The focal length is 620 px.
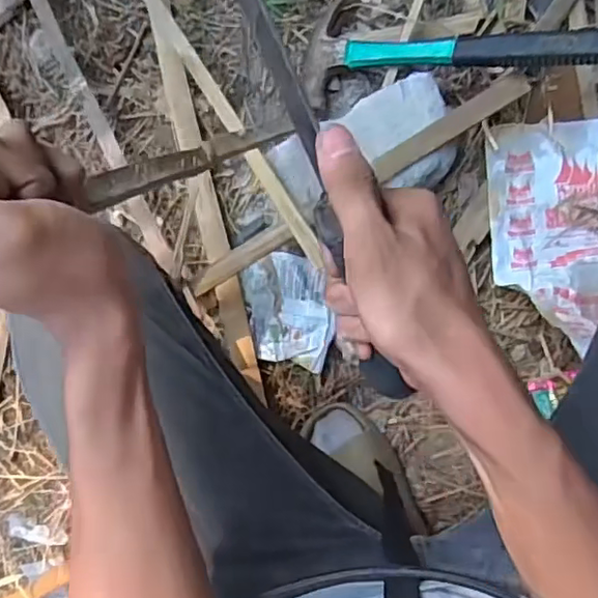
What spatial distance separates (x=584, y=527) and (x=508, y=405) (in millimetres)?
62

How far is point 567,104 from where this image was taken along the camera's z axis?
66.5 cm

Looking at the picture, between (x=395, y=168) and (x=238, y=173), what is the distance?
7.48 inches

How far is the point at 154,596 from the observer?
0.30 meters

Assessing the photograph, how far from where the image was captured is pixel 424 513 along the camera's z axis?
672 mm

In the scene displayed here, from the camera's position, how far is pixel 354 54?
66.3 centimetres

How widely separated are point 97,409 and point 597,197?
1.855 ft

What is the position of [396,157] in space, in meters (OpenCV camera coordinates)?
(0.094, -0.137, 0.614)

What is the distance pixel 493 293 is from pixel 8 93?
1.959ft

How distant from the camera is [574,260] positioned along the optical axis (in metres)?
0.66

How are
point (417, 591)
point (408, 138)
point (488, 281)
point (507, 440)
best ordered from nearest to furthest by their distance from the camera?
point (507, 440) < point (417, 591) < point (408, 138) < point (488, 281)

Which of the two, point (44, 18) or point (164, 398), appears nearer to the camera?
point (164, 398)

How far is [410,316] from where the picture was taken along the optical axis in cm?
28.3

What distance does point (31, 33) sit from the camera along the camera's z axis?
730 millimetres

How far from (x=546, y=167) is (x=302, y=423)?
0.37m

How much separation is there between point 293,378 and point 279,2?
41.2 centimetres

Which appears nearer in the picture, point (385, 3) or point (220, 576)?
point (220, 576)

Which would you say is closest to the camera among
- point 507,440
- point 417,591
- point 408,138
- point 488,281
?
point 507,440

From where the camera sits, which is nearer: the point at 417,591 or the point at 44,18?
the point at 417,591

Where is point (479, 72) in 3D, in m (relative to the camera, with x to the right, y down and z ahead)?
(0.190, -0.240, 0.679)

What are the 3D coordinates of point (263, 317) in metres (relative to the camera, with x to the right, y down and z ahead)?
(-0.040, 0.021, 0.695)

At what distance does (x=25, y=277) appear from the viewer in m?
0.25

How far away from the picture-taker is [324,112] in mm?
687
